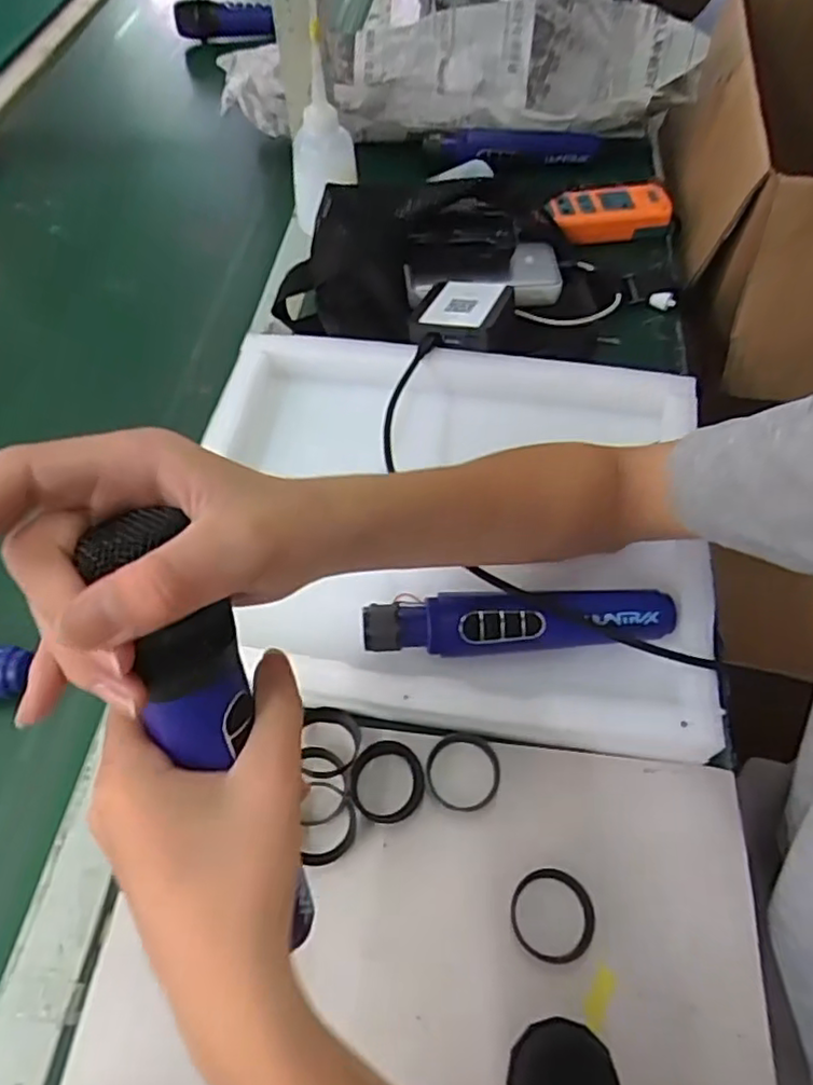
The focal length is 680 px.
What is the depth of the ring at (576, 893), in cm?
36.9
